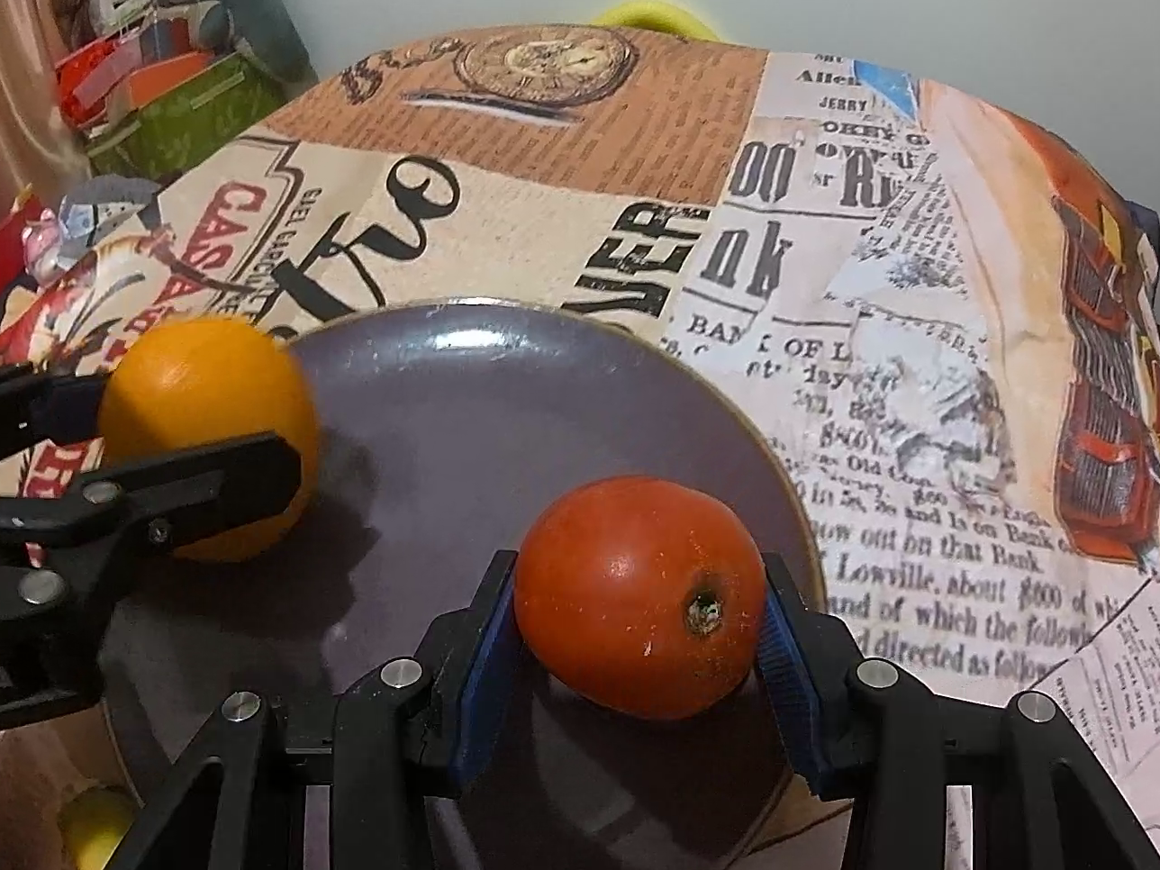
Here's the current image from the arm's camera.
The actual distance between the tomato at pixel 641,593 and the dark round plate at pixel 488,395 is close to 10.1cm.
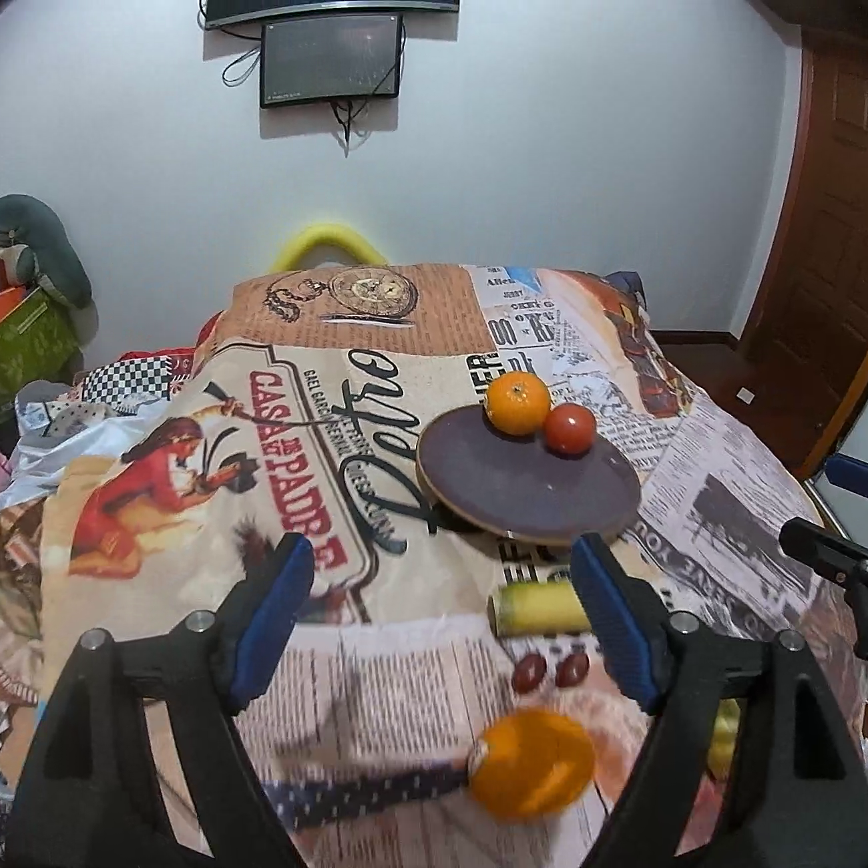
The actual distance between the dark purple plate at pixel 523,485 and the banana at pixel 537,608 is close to 12.6cm.
